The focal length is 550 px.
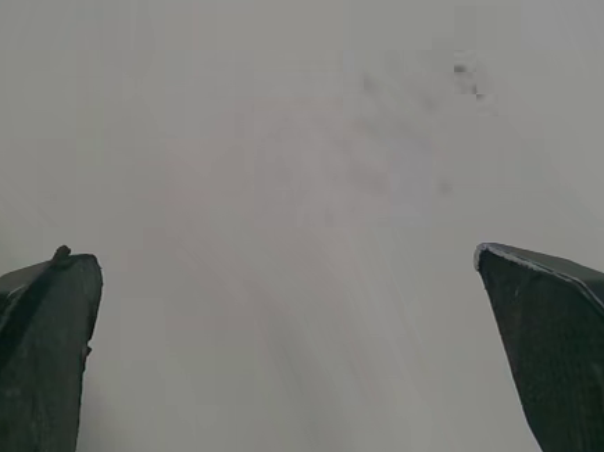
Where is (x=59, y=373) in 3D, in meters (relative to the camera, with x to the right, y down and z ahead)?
(-0.034, 0.021, 0.075)

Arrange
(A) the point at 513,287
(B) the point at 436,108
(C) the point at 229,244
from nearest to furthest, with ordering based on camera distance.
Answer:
(A) the point at 513,287, (C) the point at 229,244, (B) the point at 436,108

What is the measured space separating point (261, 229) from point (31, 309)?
115 millimetres

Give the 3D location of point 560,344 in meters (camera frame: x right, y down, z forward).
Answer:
(0.036, 0.016, 0.078)

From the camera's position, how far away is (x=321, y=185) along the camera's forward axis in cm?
19.1

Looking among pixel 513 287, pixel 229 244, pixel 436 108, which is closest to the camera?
pixel 513 287

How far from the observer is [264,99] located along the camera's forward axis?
0.196 metres

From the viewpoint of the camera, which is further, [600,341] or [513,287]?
[513,287]

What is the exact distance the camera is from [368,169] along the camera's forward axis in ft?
0.652

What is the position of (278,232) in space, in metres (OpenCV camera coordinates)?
(-0.008, 0.002, 0.181)

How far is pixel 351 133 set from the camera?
202mm

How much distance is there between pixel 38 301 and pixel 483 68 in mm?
207

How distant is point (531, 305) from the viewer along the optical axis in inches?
3.40

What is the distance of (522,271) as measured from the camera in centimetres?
8.9

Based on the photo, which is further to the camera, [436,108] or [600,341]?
[436,108]

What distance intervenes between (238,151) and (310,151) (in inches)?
1.03

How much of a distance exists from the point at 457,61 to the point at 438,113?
28 millimetres

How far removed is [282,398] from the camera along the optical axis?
0.159 meters

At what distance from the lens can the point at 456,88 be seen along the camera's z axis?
22.2 centimetres

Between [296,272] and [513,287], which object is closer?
[513,287]

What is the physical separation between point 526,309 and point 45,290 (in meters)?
0.072

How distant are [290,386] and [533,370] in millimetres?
88

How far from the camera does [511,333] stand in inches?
3.68
